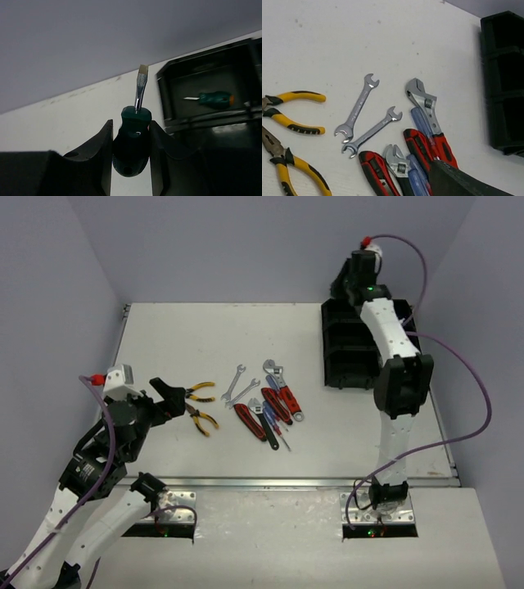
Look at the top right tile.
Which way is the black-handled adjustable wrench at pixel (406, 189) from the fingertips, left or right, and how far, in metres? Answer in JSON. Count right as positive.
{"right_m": 0.093}
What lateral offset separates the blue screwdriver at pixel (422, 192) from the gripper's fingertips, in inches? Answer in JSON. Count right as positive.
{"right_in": 4.8}
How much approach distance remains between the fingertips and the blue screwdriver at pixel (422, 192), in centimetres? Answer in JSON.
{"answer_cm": 14.6}
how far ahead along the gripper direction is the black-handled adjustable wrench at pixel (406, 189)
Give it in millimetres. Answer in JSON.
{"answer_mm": 150}
